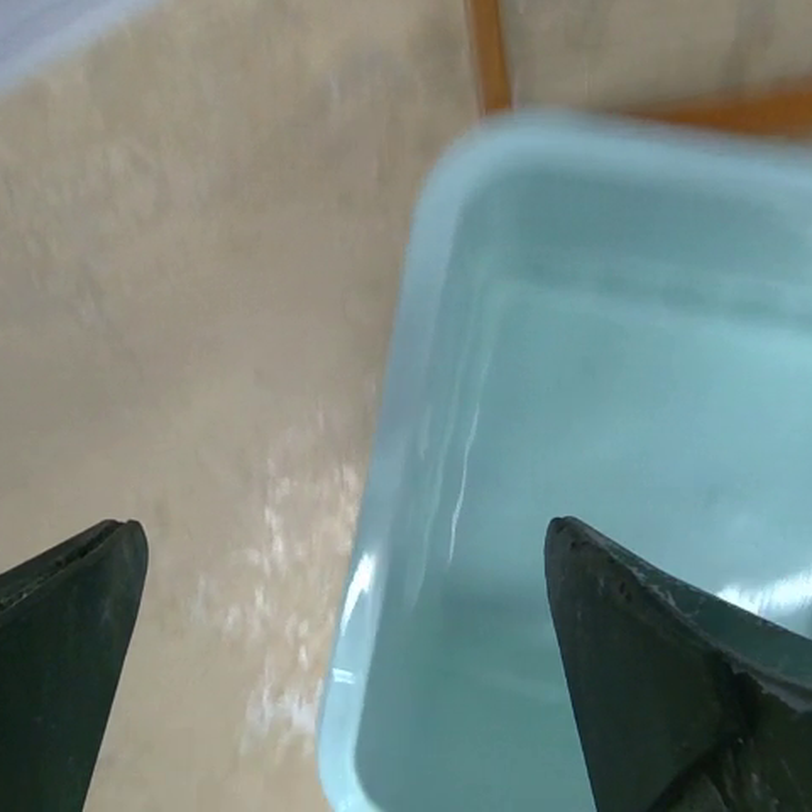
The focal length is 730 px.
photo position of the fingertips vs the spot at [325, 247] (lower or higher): lower
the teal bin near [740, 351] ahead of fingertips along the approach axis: 159 mm
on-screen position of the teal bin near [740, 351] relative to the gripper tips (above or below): above
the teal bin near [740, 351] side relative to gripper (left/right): right
